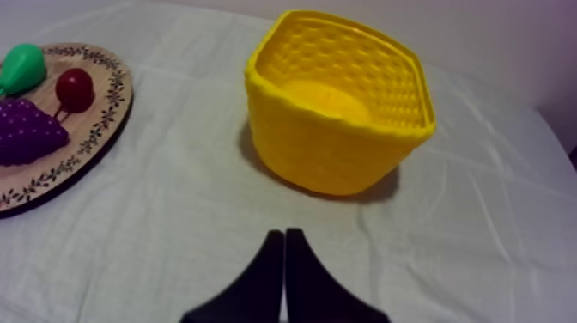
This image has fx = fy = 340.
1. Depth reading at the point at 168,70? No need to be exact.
17 inches.
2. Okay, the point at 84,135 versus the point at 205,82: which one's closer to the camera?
The point at 84,135.
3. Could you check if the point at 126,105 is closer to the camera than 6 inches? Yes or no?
No.
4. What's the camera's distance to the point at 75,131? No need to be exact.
12 inches.
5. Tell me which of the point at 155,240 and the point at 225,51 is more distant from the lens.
The point at 225,51.
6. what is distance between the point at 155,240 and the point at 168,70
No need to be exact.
10 inches.
